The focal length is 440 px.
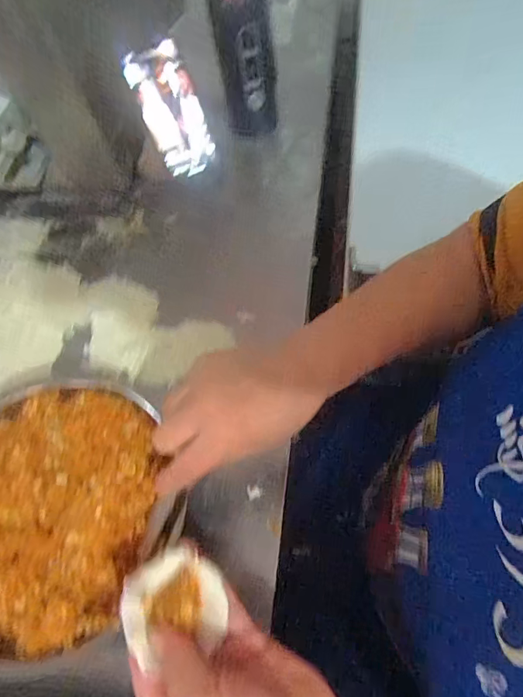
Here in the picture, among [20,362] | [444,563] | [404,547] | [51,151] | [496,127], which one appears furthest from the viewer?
[496,127]

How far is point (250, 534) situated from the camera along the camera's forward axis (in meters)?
0.413

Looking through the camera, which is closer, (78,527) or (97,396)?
(78,527)

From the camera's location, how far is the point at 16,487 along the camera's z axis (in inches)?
14.92

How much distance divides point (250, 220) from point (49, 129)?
27.3 cm

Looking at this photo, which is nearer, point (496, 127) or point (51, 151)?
point (51, 151)

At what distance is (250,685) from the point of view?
0.736ft

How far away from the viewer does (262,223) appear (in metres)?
0.643

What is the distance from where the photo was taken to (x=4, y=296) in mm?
587

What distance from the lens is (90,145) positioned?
61.8 centimetres

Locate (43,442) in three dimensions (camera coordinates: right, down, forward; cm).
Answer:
(-19.1, 8.5, 39.7)

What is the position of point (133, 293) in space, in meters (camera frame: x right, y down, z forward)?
(-0.158, -0.066, 0.574)

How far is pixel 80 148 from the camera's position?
0.622 m

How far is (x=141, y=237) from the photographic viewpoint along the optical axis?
63.4cm

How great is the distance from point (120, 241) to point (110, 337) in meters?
0.171

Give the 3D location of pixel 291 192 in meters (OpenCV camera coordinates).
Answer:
(0.045, -0.220, 0.653)

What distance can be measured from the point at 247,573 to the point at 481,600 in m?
0.251

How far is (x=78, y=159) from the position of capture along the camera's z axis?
0.634 metres

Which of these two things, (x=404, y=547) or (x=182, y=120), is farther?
(x=182, y=120)

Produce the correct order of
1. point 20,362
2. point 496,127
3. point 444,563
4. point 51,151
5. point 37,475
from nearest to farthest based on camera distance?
point 444,563, point 37,475, point 20,362, point 51,151, point 496,127

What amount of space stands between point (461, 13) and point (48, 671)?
106.7 centimetres

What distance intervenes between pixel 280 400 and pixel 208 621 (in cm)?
14.8

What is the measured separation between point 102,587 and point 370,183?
69.2cm
